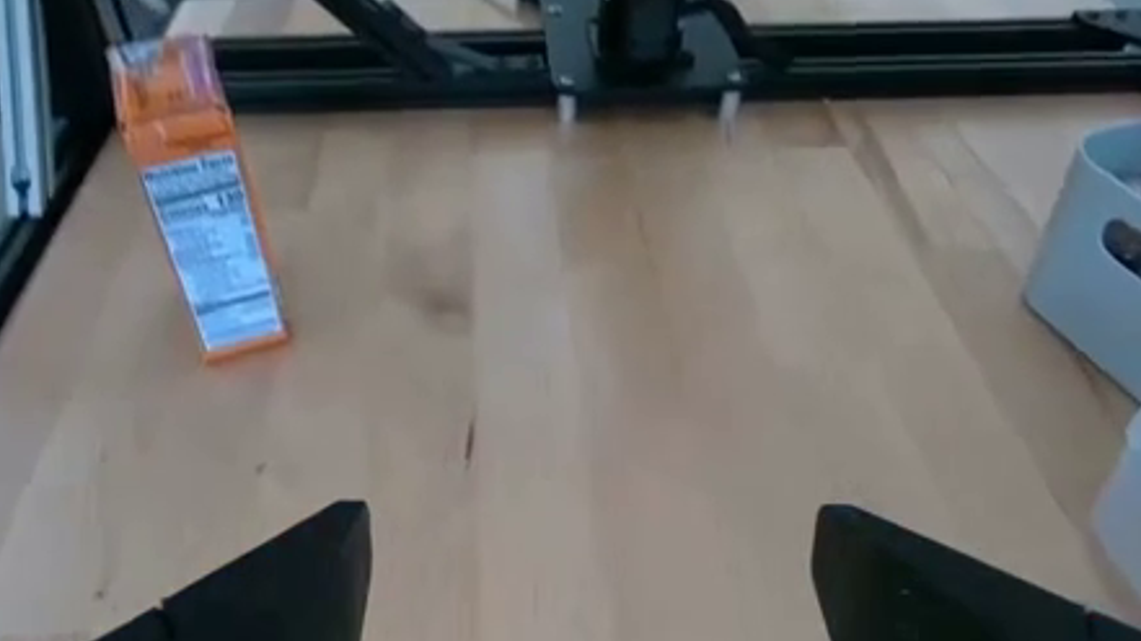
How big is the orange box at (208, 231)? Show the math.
True size: about 13.5 cm
Edges: (152, 43), (244, 350)
Size in pixels = sqrt((244 - 152)^2 + (350 - 43)^2) = 320 px
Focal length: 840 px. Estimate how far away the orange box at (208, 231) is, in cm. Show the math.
Distance = focal length * true size / size in pixels = 840 * 13.5 / 320 = 35.4 cm
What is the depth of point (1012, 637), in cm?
7.0
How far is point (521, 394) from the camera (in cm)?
38.3
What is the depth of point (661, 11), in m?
0.518
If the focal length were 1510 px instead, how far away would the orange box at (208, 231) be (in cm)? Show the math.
Distance = focal length * true size / size in pixels = 1510 * 13.5 / 320 = 63.7 cm
